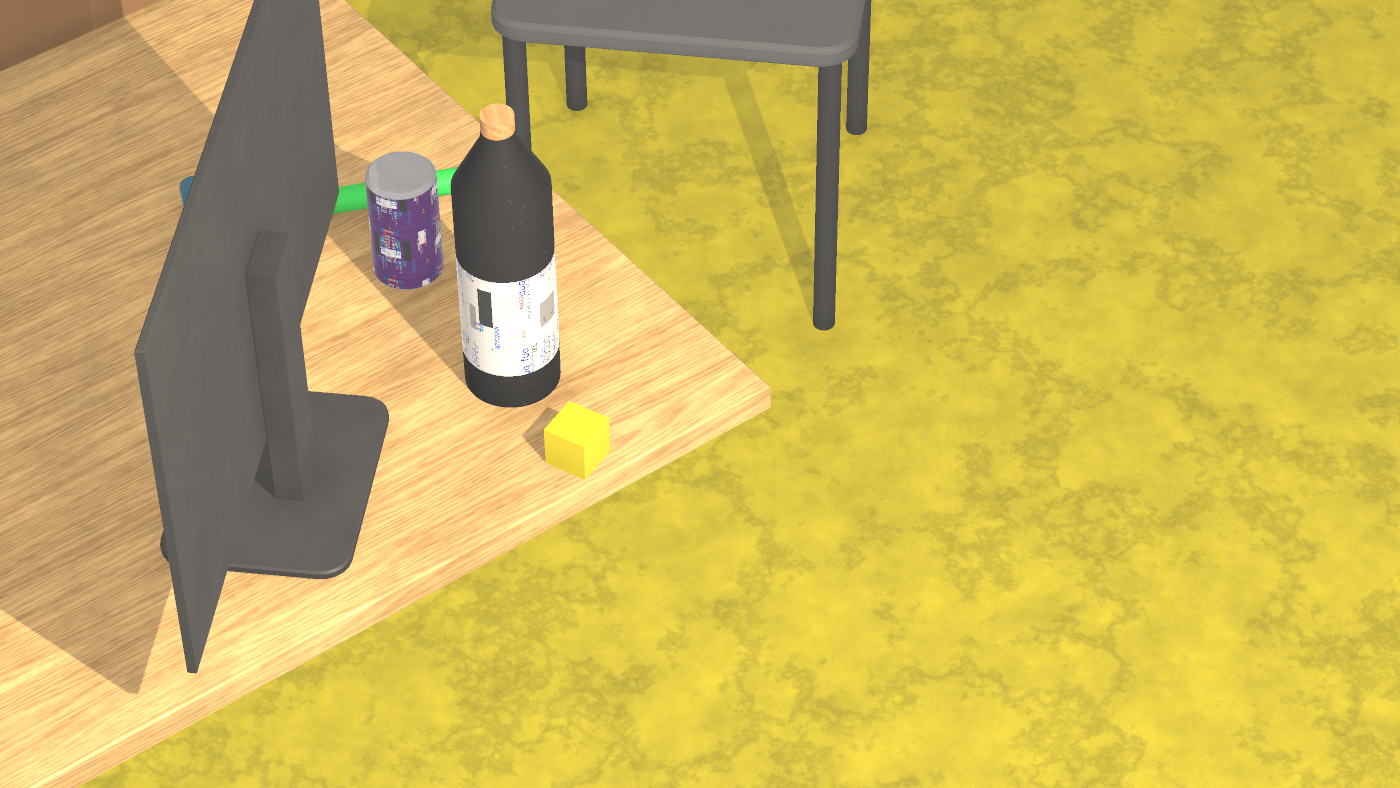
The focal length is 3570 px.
[request] Measure how far the bottle at (x=506, y=266) and the monitor at (x=240, y=345) are from each other. Give it in cm. Round it. Write numbers in words.
[reply] twenty-seven centimetres
[request] What distance separates the cube at (x=577, y=440) from the can at (x=404, y=220), in cm? Round it. Write numbers in words.
[reply] twenty-nine centimetres
[request] distance camera the bottle at (x=506, y=266)
Give it in cm. Round it. Write numbers in words.
[reply] three hundred eleven centimetres
